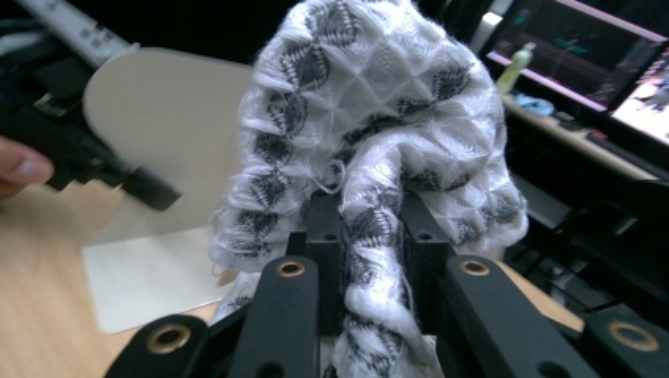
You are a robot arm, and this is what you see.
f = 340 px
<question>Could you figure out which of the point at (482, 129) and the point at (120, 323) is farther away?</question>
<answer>the point at (120, 323)</answer>
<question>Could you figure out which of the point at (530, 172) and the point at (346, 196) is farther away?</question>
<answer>the point at (530, 172)</answer>
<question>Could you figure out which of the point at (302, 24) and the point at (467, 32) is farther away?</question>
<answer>the point at (467, 32)</answer>
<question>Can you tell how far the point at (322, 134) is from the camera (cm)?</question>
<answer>8.7 centimetres</answer>
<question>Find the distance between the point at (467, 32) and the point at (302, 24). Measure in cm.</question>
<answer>220.9 centimetres</answer>
